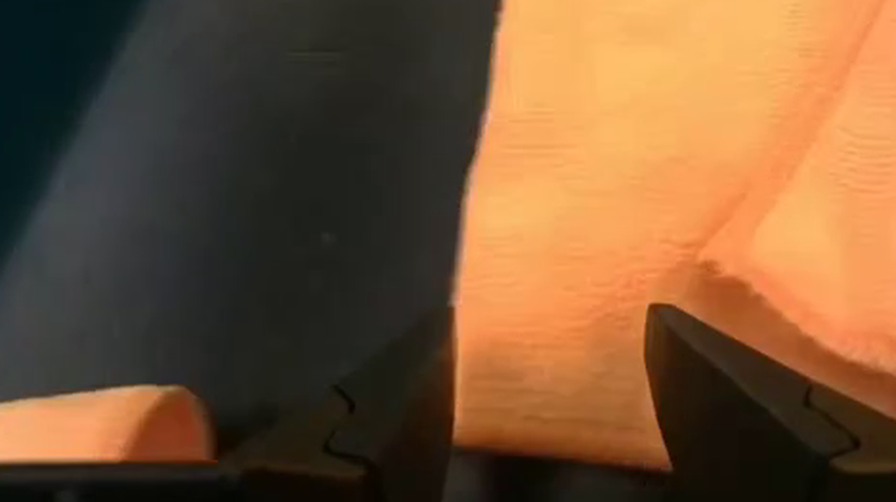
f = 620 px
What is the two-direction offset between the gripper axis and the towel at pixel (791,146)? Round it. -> Right 5 centimeters, then up 3 centimeters
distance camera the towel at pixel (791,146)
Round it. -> Approximately 13 centimeters
